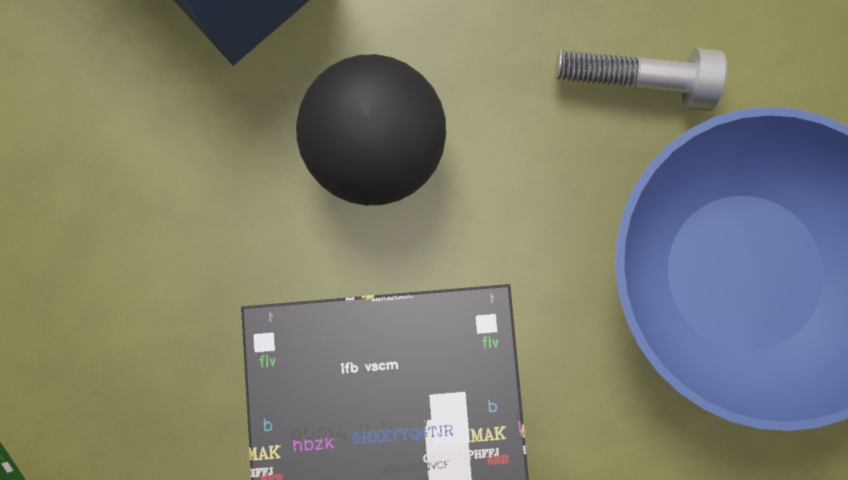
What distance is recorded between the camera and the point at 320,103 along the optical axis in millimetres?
287

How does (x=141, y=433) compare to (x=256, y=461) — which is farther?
(x=141, y=433)

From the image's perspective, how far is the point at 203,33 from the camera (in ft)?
1.112

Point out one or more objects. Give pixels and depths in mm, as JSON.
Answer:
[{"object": "ball", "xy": [371, 129], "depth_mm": 281}]

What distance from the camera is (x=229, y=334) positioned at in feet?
1.073

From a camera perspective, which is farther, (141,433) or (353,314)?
(141,433)

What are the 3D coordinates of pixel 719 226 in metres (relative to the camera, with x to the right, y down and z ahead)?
(0.113, -0.005, 0.327)

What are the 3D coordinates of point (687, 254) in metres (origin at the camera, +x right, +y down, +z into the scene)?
(0.100, 0.006, 0.325)

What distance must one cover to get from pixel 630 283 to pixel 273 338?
5.93 inches

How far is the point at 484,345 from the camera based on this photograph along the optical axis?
0.201 m

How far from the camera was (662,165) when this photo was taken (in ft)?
0.988

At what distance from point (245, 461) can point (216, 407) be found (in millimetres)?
23

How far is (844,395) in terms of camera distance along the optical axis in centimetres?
29.6

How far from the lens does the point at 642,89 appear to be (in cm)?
33.7

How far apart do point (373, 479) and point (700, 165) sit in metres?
0.185

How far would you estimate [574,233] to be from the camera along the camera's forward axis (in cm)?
33.1

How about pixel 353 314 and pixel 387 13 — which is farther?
pixel 387 13

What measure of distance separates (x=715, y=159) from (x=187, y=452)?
226 mm
